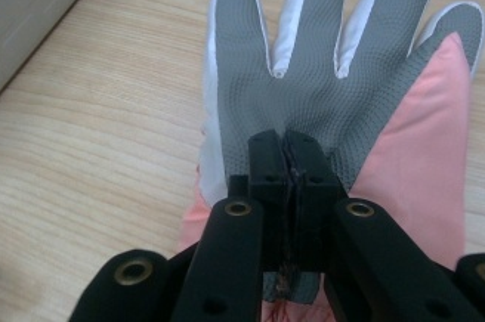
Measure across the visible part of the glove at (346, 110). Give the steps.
Actual size ≈ 12.0 cm
Edge pixels: (204, 96), (466, 122)
Size in pixels = √((466 - 204)² + (122 - 96)²) = 263 px
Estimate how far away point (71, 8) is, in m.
0.246
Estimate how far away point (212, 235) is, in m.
0.063
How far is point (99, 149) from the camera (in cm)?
18.4
